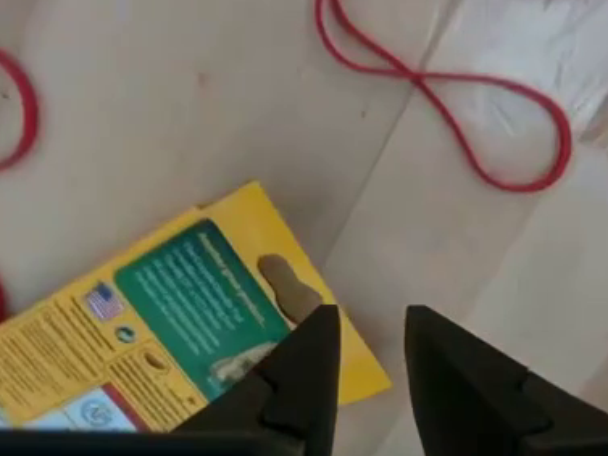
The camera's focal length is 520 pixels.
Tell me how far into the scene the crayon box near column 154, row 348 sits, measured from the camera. 14.8 cm
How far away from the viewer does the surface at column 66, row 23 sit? 13.5 cm
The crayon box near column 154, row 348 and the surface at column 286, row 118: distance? 7.4 cm
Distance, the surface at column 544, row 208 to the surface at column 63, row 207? 13.2 cm
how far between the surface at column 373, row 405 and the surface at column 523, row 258 6.3 cm
